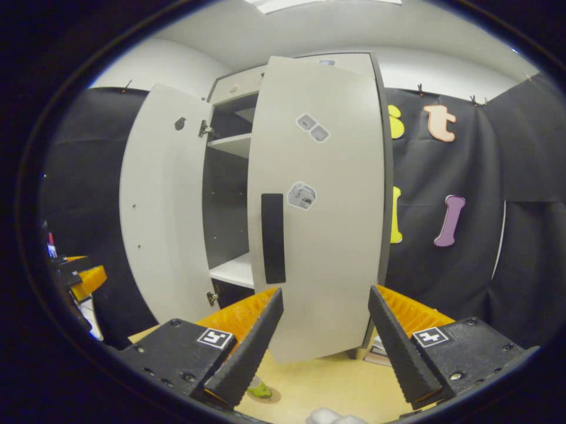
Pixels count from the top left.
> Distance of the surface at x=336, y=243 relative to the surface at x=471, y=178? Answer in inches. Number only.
36.9
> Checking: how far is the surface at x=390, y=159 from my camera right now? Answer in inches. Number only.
12.9
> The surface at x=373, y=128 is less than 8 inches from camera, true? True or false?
false
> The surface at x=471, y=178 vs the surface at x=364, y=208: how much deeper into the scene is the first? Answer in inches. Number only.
9.9
